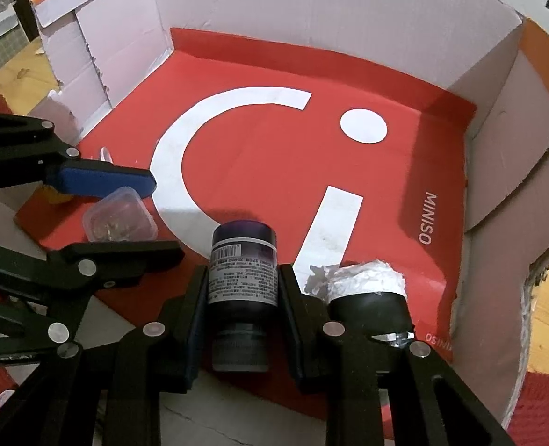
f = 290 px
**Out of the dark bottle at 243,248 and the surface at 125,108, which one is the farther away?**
Between the dark bottle at 243,248 and the surface at 125,108, the one lying at greater depth is the surface at 125,108.

